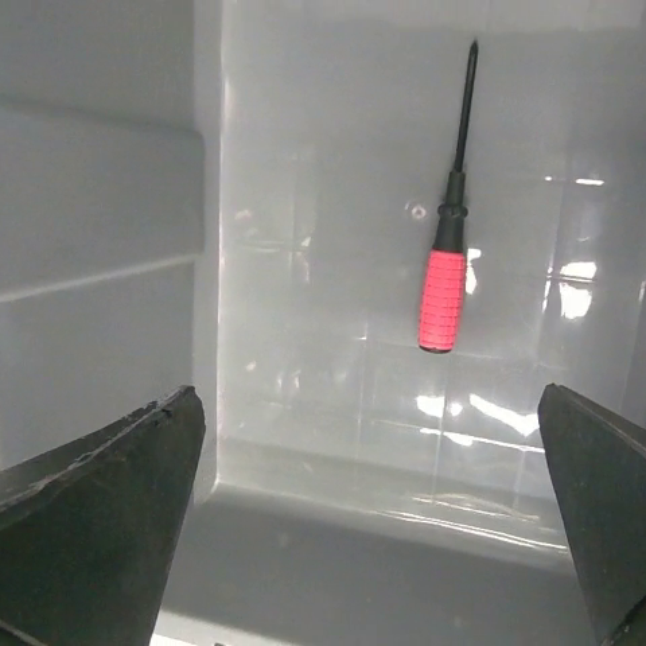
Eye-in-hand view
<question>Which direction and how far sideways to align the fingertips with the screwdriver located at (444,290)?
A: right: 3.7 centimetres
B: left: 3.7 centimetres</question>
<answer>A</answer>
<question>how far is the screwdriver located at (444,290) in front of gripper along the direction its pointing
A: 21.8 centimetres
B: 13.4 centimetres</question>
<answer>B</answer>
